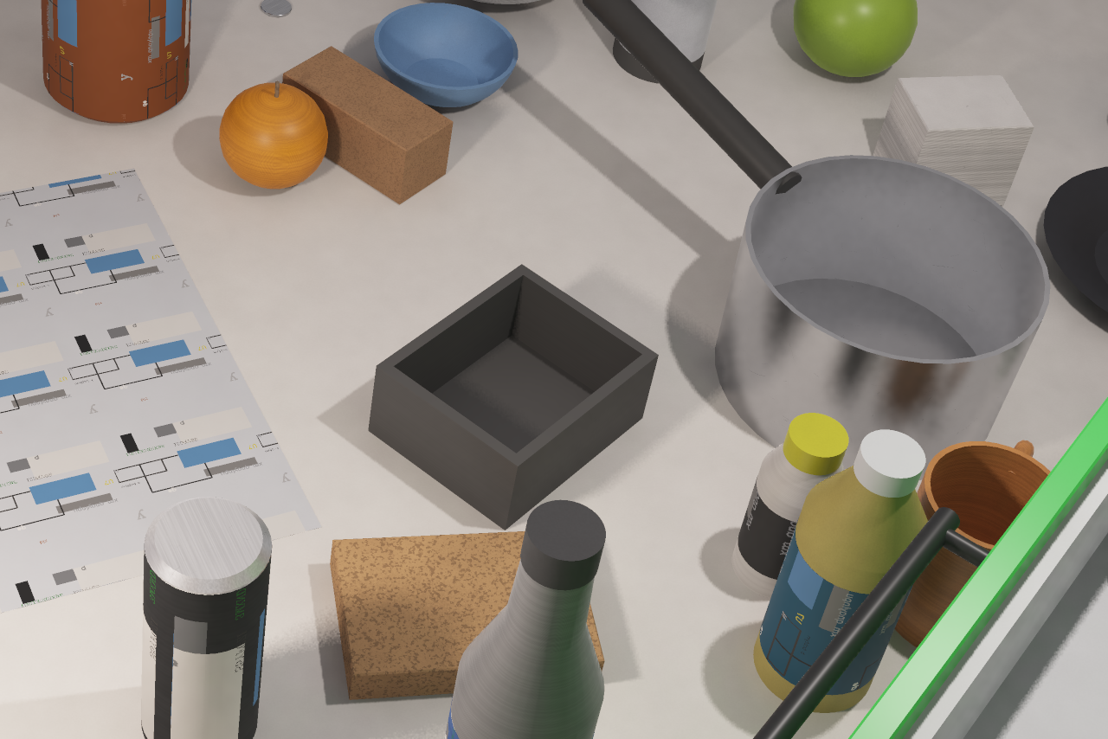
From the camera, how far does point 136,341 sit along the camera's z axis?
3.730 feet

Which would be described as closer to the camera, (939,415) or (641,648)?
(641,648)

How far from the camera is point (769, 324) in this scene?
1112mm

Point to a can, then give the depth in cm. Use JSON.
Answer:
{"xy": [203, 620], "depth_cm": 87.0}

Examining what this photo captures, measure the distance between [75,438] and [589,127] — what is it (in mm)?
416

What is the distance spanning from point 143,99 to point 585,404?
1.185ft

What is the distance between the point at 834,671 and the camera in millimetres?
780

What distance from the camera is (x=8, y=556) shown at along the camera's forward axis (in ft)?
3.344

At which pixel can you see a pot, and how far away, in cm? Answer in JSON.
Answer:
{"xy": [858, 280], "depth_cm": 125.7}

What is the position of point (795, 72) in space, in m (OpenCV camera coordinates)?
(0.164, -0.201, 1.411)

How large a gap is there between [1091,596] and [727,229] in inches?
17.24

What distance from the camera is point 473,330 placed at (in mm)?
1138

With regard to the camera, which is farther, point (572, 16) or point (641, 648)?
point (572, 16)

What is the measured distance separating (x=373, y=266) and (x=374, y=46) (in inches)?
8.47

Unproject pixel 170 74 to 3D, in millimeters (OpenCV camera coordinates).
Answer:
(-231, -178, 1255)

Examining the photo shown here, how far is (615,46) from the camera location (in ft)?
4.557

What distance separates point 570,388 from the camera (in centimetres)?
115.7

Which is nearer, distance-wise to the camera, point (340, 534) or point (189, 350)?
point (340, 534)

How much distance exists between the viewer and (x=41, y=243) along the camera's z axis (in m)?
1.181
